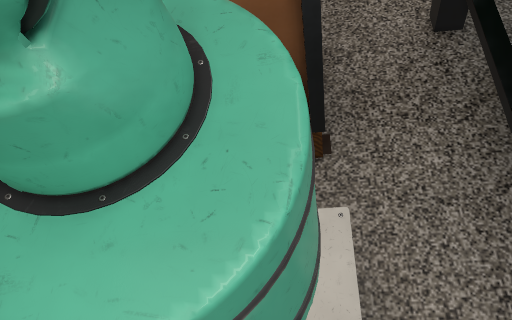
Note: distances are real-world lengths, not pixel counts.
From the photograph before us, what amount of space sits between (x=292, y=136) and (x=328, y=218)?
0.756 meters

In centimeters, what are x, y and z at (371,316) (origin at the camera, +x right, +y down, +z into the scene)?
(29.9, 40.5, 124.8)

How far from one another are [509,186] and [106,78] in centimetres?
137.6

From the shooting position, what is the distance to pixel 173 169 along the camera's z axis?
0.332 metres

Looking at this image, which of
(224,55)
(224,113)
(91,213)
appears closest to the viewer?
(91,213)

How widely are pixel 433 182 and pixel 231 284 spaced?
4.123ft

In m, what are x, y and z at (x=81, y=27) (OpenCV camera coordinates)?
(-0.098, -0.075, 0.273)

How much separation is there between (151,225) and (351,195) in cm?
118.0

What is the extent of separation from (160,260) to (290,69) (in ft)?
0.558

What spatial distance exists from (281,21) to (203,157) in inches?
31.73

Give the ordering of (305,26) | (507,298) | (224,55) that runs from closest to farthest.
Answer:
(224,55), (305,26), (507,298)

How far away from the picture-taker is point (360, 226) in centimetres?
138.2

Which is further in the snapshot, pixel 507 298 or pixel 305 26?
pixel 507 298

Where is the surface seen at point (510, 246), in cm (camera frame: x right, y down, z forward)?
(68.1, 23.1, 129.2)

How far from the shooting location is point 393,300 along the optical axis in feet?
4.138

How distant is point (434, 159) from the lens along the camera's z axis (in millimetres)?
1461

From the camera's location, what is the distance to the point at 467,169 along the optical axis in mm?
1428

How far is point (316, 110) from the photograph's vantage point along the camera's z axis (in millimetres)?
1314

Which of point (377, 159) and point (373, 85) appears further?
point (373, 85)

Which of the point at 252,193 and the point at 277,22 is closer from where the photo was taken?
the point at 252,193

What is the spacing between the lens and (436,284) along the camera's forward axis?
4.158ft

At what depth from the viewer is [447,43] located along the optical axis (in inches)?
66.60

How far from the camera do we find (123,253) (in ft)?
0.998
